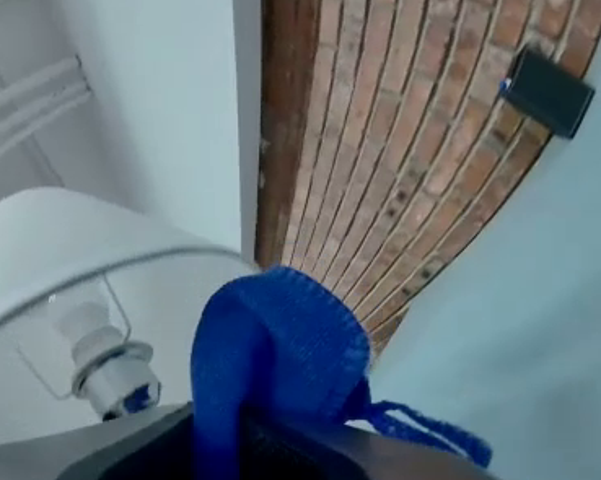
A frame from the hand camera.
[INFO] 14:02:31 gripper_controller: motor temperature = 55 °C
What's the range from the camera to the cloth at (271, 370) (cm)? 9.2 cm.
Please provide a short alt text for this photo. Blue fabric is held up near a white lampshade, with a brick surface in the background.
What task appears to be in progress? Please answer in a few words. Holding up a piece of fabric
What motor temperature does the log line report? The log line reports a motor temperature of 55 °C.
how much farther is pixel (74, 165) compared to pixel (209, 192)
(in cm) 49.5 cm.
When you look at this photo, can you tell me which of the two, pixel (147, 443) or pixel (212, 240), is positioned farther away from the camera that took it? Pixel (212, 240).
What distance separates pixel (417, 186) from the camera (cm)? 64.7 cm.
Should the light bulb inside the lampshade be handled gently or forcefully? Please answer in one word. Gently
